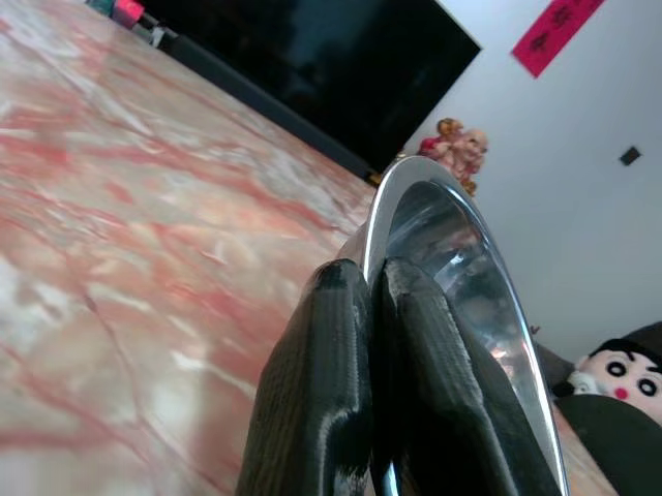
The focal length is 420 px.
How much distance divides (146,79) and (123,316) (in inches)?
16.86

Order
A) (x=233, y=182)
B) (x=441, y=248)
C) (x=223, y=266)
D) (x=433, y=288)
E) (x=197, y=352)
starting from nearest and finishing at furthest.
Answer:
1. (x=433, y=288)
2. (x=441, y=248)
3. (x=197, y=352)
4. (x=223, y=266)
5. (x=233, y=182)

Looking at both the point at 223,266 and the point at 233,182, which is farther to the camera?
the point at 233,182

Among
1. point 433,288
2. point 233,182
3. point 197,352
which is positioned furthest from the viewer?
point 233,182

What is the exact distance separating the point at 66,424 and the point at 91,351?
0.039 meters

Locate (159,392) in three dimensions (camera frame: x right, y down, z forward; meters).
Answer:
(-0.085, 0.069, 0.203)

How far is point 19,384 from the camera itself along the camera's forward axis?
0.544 ft

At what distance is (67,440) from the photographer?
16.1 cm

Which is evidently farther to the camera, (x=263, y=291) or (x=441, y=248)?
(x=263, y=291)

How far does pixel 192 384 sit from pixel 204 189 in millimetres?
226

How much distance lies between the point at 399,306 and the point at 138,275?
0.224 meters

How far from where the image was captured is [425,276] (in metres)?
0.086

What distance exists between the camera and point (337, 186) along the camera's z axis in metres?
0.737

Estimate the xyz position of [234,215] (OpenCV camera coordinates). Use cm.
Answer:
(-9.5, -3.3, 39.6)

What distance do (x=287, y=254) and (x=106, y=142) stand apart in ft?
0.604

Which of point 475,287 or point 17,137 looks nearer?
point 475,287

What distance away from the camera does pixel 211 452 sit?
19.7cm

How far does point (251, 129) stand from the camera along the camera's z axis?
667 mm

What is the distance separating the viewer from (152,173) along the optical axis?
361 millimetres

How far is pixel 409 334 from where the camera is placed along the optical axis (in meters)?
0.066

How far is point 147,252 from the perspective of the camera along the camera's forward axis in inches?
10.88

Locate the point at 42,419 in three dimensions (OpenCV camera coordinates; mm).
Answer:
(-113, 65, 162)

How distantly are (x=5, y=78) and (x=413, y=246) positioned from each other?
1.185ft
